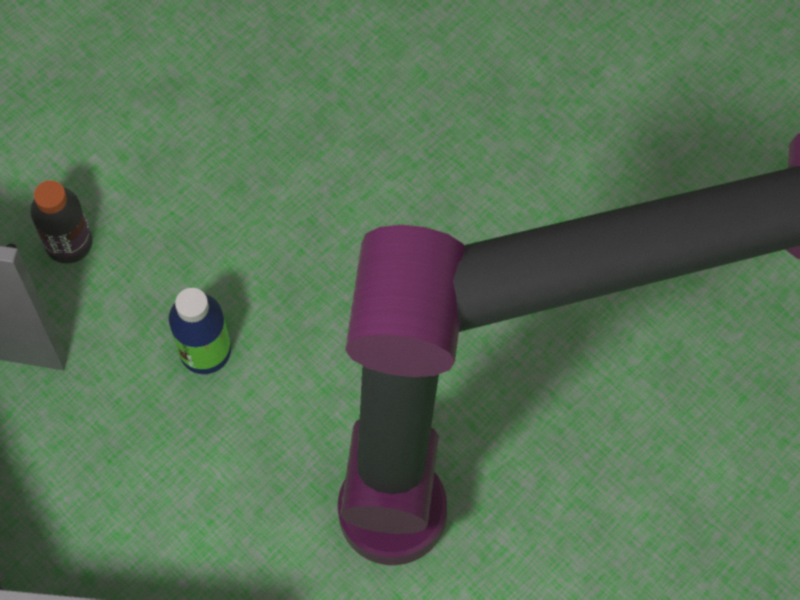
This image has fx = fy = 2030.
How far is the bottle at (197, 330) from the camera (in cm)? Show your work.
Actual size: about 5.0 cm
Edge pixels: (174, 338), (224, 323)
Apparent size = sqrt((224 - 174)^2 + (338 - 323)^2) = 52 px
Depth = focal length * actual size / apparent size = 2030 * 5.0 / 52 = 195.2 cm
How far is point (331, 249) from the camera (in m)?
2.079
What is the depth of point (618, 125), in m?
2.129
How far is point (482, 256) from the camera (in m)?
1.479
